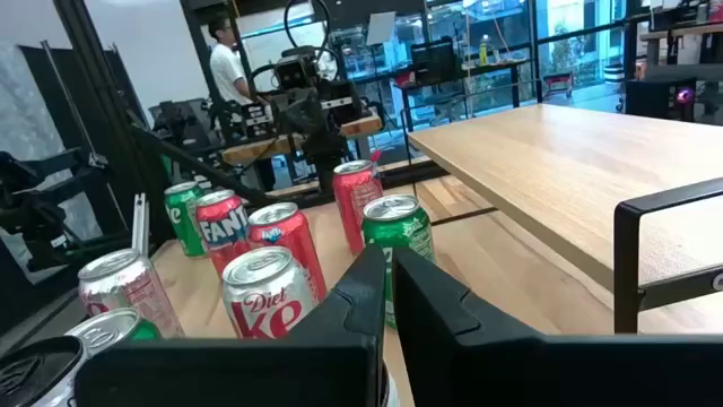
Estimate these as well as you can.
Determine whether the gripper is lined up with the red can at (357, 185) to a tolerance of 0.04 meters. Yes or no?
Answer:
no
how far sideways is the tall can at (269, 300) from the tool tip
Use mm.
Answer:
Around 76 millimeters left.
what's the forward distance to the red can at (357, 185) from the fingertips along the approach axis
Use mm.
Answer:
The red can at (357, 185) is 362 millimeters ahead.
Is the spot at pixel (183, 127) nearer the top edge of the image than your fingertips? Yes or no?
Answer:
Yes.
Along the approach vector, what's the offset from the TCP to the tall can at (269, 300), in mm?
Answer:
129 millimeters more.
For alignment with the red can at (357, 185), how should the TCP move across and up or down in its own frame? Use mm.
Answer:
Move the gripper 14 millimeters left and 96 millimeters down.
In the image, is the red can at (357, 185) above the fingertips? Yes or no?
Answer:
Yes.
